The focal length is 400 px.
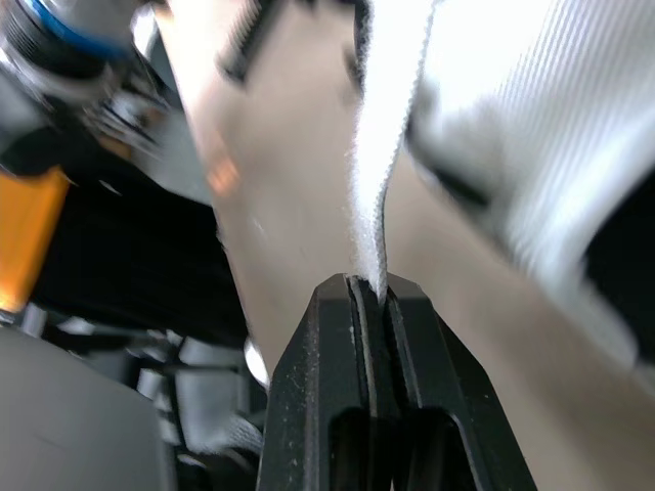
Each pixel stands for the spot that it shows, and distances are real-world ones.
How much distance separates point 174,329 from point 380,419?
91.1 cm

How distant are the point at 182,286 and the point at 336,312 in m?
0.867

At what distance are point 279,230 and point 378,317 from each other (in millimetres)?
136

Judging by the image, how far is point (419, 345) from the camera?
0.209 feet

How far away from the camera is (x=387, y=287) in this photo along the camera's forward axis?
0.248 feet

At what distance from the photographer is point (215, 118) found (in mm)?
293

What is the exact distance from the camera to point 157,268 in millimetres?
852

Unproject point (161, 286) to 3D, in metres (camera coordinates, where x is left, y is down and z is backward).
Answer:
(0.359, 0.085, -0.856)

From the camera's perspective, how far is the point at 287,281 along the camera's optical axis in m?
0.185

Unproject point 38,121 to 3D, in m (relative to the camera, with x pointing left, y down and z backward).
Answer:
(0.184, -0.080, -0.251)

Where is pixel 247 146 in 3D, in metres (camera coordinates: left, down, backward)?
(0.051, -0.063, -0.249)

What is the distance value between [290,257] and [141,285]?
0.759m

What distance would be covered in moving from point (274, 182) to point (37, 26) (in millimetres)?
154

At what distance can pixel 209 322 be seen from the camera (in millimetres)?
889

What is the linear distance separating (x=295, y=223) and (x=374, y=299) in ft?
0.406

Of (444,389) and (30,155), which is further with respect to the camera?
(30,155)

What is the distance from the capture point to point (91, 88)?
25.3 centimetres

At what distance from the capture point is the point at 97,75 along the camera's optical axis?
24.8 centimetres

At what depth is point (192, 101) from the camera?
0.335 metres

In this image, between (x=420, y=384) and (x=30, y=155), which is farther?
(x=30, y=155)
